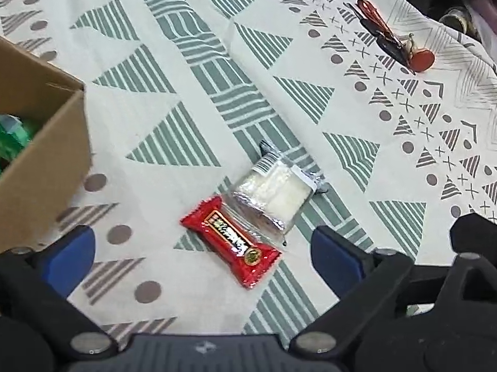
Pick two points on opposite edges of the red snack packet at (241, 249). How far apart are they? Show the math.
Actual size ≈ 7.1 cm
Opposite edges: (198, 206), (266, 274)
Apparent size = √((266 - 198)² + (274 - 206)²) = 96 px
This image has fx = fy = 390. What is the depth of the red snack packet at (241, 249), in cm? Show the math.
Distance from the camera = focal length × actual size / apparent size = 390 × 7.1 / 96 = 28.8 cm
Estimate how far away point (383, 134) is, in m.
0.393
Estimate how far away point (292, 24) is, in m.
0.468
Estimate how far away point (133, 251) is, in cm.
25.4
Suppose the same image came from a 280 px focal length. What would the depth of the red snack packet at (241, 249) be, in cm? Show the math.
Distance from the camera = focal length × actual size / apparent size = 280 × 7.1 / 96 = 20.7 cm
